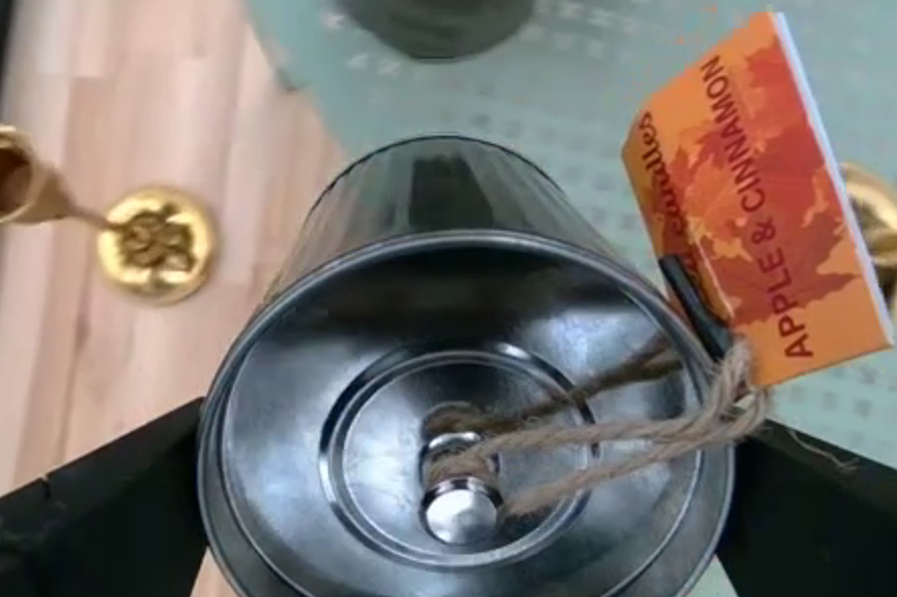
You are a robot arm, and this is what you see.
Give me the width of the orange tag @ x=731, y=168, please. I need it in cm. 2.6 centimetres
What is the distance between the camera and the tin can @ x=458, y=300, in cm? 8.7 centimetres
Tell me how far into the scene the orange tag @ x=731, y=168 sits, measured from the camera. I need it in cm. 9.0 centimetres
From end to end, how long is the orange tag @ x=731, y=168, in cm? 4.5 centimetres
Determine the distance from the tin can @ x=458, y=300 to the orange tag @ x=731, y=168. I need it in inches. 1.7 inches
